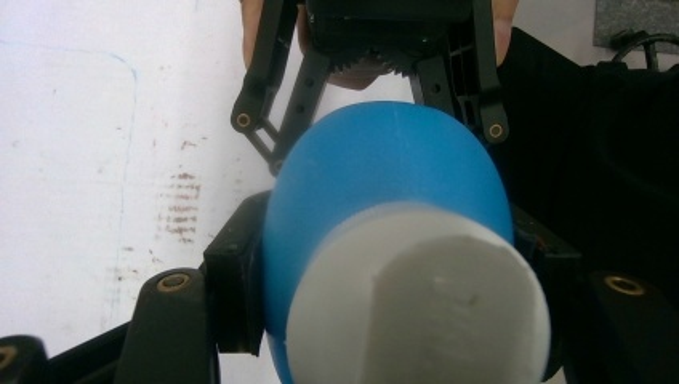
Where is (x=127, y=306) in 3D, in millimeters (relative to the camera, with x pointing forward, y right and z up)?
(358, -220, -118)

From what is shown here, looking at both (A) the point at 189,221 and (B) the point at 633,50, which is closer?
(A) the point at 189,221

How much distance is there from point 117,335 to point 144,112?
1.162 ft

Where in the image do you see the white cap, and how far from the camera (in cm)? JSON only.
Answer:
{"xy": [417, 308], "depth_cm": 5.1}

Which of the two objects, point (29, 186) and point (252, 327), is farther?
point (29, 186)

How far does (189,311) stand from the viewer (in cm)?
6.2

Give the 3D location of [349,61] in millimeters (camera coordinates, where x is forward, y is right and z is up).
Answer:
(139, 4, 52)

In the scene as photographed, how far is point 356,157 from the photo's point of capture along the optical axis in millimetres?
67

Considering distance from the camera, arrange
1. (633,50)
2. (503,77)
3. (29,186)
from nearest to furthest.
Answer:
(29,186) < (503,77) < (633,50)

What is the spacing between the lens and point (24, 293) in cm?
35.3

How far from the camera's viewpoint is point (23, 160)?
1.160 ft

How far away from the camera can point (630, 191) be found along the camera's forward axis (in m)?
0.358

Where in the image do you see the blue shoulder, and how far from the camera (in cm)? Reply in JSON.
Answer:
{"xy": [385, 168], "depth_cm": 6.5}

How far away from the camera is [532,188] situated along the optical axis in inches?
17.45

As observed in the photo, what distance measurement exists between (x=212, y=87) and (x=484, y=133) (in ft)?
1.017

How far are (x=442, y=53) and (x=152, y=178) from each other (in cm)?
32.9

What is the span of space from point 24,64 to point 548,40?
4.122ft

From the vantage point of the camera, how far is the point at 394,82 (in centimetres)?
37.4

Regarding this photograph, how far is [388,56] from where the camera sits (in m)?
0.137
